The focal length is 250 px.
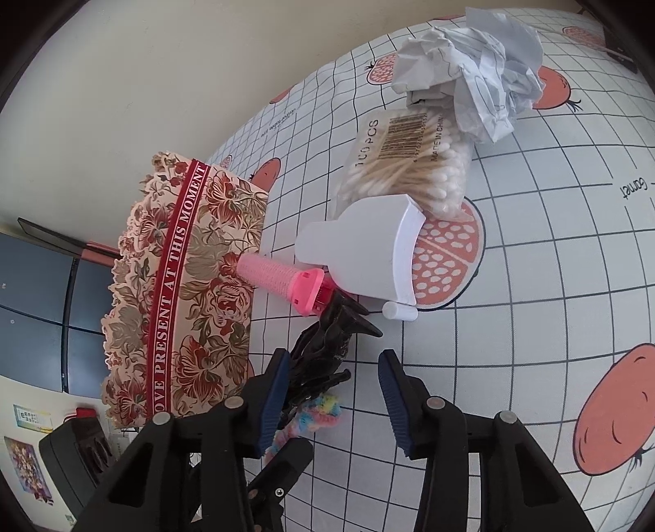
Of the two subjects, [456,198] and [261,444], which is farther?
[456,198]

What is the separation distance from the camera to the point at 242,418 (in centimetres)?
7.2

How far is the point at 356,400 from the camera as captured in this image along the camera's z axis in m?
0.137

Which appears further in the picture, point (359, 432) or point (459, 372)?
point (359, 432)

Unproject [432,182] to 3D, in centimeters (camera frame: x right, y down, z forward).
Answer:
(4.9, -5.2, 10.9)

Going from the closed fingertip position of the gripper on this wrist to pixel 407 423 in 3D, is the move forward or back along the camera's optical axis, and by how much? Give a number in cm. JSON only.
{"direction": "back", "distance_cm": 6.0}

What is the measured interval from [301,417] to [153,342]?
114 millimetres

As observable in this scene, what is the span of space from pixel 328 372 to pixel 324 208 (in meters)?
0.122

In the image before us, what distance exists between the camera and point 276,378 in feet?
0.303

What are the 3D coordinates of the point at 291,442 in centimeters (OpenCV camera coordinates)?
(-2.2, 8.6, 12.1)

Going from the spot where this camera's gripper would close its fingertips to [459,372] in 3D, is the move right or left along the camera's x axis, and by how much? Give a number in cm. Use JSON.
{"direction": "right", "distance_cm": 6.0}

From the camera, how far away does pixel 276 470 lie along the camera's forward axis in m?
0.104

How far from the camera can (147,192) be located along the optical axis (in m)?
0.145

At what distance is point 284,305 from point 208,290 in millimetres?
62

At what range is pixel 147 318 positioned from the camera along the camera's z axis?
0.141 meters

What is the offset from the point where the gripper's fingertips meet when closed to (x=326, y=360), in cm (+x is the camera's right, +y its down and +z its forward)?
(-0.4, -0.1, -0.8)

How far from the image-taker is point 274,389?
3.41 inches

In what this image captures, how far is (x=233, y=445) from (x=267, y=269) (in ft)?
0.424

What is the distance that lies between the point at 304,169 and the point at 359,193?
0.104m

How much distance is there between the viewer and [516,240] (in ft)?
0.327

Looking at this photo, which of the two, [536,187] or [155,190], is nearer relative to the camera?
[536,187]

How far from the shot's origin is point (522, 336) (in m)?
0.090

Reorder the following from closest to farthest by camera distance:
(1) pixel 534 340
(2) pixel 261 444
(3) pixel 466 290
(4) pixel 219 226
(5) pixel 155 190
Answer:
1. (2) pixel 261 444
2. (1) pixel 534 340
3. (3) pixel 466 290
4. (5) pixel 155 190
5. (4) pixel 219 226

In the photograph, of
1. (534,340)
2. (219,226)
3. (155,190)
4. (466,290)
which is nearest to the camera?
(534,340)

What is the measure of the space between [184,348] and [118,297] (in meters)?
0.062

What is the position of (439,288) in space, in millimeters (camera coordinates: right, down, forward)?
(55, 0, 122)

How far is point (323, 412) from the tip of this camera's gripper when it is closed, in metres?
0.034
